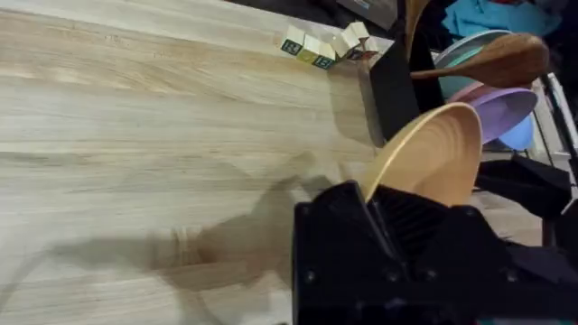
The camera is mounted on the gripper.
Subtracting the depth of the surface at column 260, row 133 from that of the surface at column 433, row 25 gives 1384 mm.
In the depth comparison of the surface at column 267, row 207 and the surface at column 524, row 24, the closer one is the surface at column 267, row 207.
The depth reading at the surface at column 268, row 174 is 478 mm.
